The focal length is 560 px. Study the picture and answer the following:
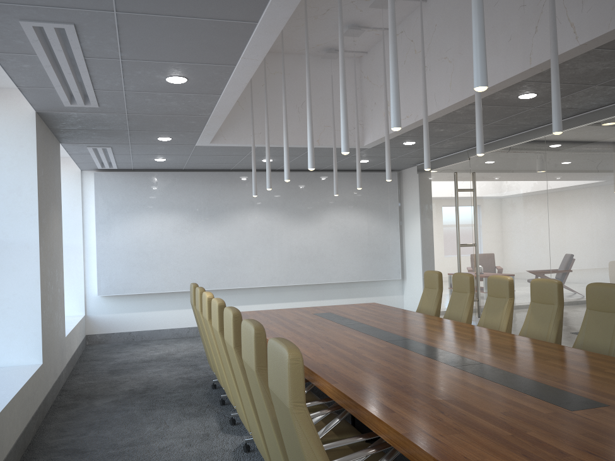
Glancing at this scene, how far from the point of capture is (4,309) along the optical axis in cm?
626

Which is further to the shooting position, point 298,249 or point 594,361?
point 298,249

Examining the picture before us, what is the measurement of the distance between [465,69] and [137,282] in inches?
302

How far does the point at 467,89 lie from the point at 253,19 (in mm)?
3317

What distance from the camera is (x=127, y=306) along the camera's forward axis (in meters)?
11.4

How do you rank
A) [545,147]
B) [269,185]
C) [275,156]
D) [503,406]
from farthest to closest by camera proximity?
[275,156] > [545,147] > [269,185] > [503,406]

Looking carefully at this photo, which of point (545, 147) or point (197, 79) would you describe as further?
point (545, 147)

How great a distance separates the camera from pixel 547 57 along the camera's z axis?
5.23 m

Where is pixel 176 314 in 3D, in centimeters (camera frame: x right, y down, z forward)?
(-273, 175, 1166)

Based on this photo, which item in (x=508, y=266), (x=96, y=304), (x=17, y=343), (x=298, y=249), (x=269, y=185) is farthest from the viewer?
(x=298, y=249)

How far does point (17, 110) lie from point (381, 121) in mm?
5109

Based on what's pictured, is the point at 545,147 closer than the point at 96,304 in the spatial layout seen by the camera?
Yes

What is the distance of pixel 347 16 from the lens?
7.76 m

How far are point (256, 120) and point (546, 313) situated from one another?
17.3ft

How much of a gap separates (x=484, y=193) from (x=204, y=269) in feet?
18.8

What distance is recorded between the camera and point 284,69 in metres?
6.75

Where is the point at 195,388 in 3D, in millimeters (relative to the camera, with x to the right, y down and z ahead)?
(-1493, 2097, 7409)

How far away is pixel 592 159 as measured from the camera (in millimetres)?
7541

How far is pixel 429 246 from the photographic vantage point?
38.8 feet

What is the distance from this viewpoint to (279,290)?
12297 mm

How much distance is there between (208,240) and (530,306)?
23.6ft

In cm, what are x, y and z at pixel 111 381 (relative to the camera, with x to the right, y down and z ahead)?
(-280, 216, 796)

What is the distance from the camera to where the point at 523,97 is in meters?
6.54
